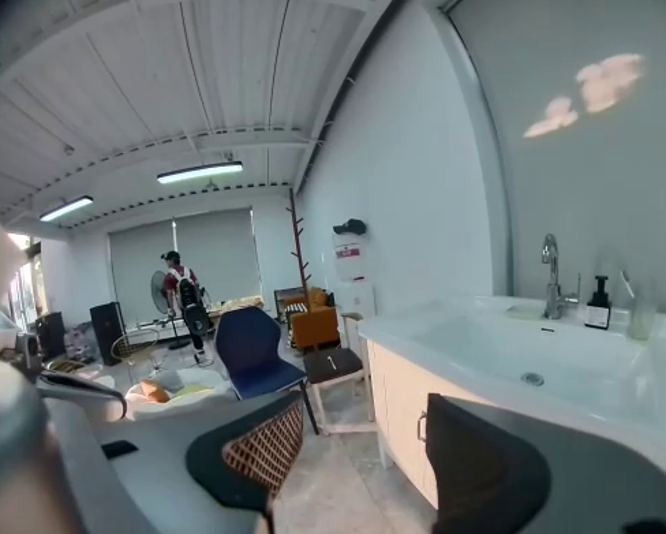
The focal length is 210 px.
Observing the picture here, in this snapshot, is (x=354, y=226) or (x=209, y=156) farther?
(x=209, y=156)

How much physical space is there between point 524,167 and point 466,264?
0.490m

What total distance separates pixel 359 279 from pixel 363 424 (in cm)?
112.0

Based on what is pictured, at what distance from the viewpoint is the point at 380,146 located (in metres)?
1.395

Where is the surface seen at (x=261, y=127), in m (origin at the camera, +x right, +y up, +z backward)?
(-0.983, 1.848, -2.504)

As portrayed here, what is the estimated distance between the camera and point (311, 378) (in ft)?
3.444

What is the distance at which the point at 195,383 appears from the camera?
1.618 metres

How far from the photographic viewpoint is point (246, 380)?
1.110m

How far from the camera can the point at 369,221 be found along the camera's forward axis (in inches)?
66.36

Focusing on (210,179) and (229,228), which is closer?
(210,179)

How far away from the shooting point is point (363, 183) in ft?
5.633

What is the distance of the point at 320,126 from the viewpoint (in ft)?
7.776

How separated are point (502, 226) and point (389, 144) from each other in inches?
37.15

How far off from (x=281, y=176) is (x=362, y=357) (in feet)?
13.337

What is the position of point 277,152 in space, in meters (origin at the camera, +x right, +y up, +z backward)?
(-0.928, 1.871, -3.215)

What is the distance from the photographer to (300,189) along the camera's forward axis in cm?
447.5

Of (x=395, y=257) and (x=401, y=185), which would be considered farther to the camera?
(x=395, y=257)

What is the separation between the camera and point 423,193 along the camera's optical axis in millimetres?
1030

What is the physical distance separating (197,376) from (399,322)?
2044 mm

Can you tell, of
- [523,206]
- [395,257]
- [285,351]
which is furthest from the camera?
[285,351]

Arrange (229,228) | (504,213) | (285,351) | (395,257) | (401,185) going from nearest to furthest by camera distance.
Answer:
(504,213), (401,185), (395,257), (285,351), (229,228)

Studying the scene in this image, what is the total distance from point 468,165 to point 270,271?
416.1cm

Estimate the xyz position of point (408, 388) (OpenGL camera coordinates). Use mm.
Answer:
(217, -358, -513)
